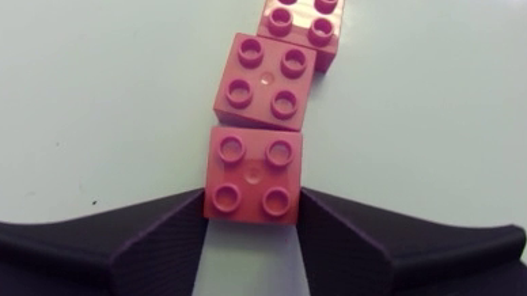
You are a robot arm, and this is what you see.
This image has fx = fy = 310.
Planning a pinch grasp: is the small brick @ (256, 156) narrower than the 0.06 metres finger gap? yes
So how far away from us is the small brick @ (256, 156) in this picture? 0.095 metres
